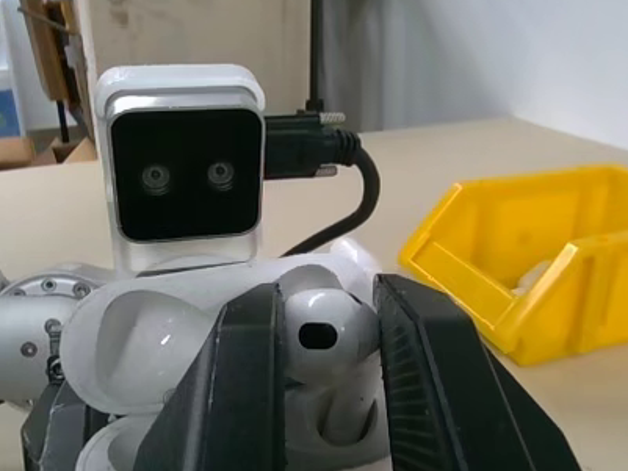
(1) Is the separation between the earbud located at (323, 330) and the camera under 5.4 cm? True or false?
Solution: False
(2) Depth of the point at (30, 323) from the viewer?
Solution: About 21.7 cm
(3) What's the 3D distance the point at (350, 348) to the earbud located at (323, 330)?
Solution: About 0.5 cm
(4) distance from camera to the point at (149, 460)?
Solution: About 6.3 cm
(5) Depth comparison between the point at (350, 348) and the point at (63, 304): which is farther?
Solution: The point at (63, 304)
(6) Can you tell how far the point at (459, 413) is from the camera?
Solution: About 6.4 cm
